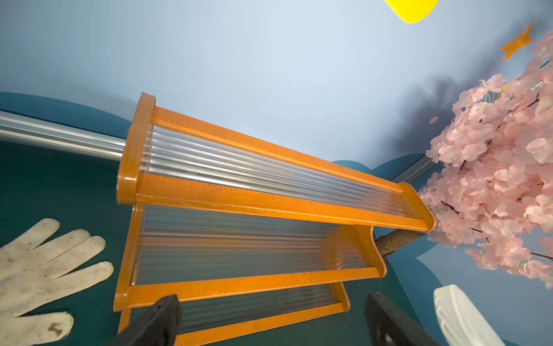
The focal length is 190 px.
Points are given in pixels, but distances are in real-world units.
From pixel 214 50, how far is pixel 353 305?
653 mm

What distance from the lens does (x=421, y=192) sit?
0.543m

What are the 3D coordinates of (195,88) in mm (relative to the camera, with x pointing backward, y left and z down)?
(-359, 145, -170)

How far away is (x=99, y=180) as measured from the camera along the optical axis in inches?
15.61

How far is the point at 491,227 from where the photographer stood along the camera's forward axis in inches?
14.88

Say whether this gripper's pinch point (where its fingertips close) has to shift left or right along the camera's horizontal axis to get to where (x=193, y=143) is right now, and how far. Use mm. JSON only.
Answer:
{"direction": "left", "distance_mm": 79}

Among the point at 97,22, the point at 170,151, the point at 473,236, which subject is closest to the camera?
the point at 170,151

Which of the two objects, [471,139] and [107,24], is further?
[471,139]

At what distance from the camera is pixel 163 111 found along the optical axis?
0.619 feet

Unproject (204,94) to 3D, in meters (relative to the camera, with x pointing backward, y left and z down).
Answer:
(-0.371, 0.133, -0.165)

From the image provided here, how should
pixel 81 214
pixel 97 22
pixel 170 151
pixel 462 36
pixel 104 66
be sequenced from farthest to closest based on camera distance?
pixel 462 36
pixel 81 214
pixel 104 66
pixel 97 22
pixel 170 151

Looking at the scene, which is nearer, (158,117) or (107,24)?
(158,117)

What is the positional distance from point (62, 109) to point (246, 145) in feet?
1.207

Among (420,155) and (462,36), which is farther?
(420,155)

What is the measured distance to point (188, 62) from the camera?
12.76 inches

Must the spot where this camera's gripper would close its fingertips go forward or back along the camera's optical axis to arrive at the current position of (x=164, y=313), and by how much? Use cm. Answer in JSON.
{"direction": "back", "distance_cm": 1.8}

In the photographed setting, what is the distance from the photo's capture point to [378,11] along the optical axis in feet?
1.108

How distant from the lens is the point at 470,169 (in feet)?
1.472

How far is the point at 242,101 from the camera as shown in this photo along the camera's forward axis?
1.317 feet

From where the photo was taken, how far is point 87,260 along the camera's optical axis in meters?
0.318

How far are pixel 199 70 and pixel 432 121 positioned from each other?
63.4cm

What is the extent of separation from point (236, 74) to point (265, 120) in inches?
4.52

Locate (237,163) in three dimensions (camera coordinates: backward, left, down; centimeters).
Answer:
(-20.6, 3.8, -2.2)

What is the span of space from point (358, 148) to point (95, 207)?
0.658m

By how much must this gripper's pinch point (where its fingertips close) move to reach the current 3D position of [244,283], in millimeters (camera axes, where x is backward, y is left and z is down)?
(-177, 41, 76)

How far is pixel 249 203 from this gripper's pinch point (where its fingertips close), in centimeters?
9.4

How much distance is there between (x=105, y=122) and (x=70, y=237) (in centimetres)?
20.1
